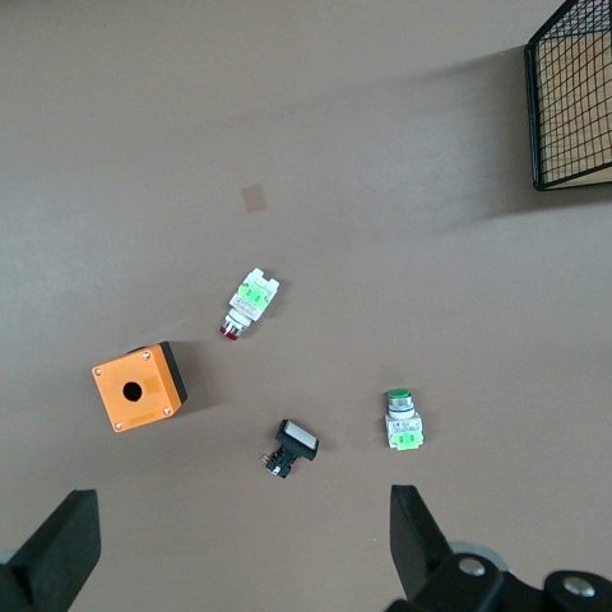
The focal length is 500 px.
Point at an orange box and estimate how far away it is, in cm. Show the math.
Pixel: (140, 385)
Edges: (104, 401), (179, 373)
Span in pixels = sqrt((179 - 104)**2 + (401 - 373)**2) = 80 px
Real span ~ 8.8 cm
Distance from the camera = focal length * real span / span in pixels = 500 * 8.8 / 80 = 55.0 cm
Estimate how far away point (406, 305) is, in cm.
56.3
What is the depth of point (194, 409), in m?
0.595
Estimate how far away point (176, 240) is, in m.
0.574
